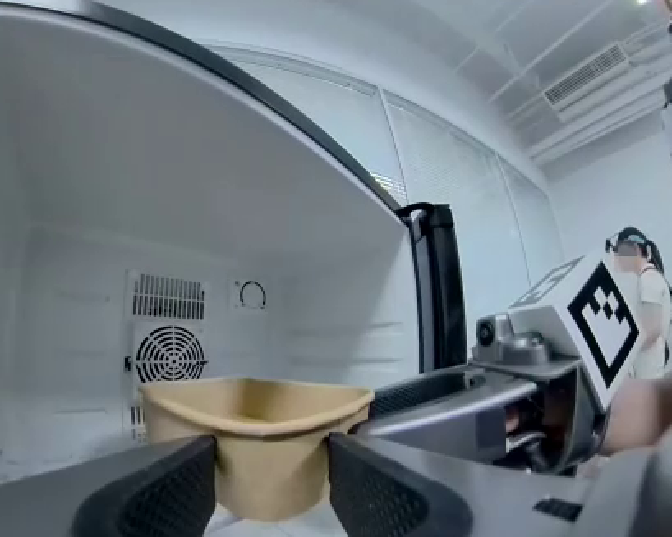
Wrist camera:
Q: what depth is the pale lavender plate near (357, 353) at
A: No pale lavender plate in view
